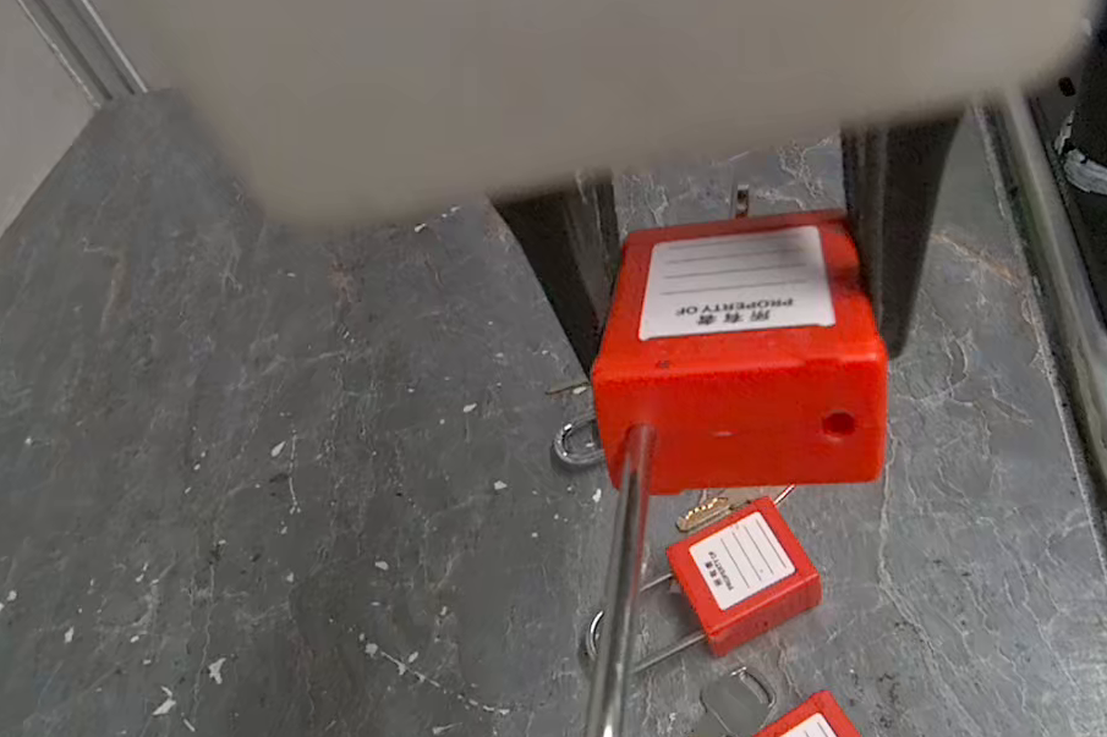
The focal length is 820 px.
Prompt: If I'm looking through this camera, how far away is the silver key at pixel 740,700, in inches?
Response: Around 11 inches.

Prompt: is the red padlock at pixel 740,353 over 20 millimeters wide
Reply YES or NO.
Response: YES.

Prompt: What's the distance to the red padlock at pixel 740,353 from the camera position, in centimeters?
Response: Around 11 centimeters.

